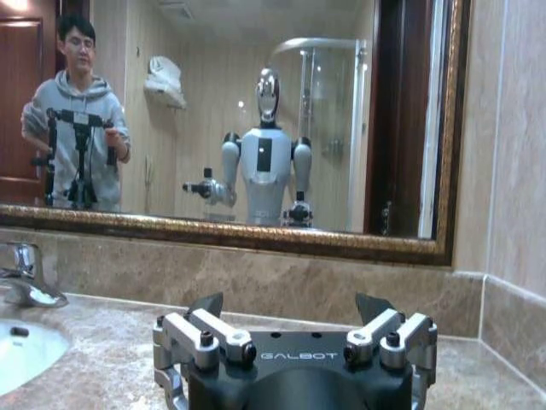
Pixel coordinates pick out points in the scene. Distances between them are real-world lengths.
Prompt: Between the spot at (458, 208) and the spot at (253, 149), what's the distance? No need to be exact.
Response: 1.00 m

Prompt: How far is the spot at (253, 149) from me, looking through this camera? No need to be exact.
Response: 1.47 m

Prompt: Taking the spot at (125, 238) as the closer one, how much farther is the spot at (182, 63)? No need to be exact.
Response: 2.10 m

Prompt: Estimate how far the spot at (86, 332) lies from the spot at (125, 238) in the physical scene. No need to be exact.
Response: 0.20 m

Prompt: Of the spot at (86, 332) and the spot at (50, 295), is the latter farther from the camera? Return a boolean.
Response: true

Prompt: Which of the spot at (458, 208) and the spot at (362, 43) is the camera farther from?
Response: the spot at (362, 43)

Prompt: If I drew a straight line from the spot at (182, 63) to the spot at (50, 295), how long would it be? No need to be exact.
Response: 2.53 m

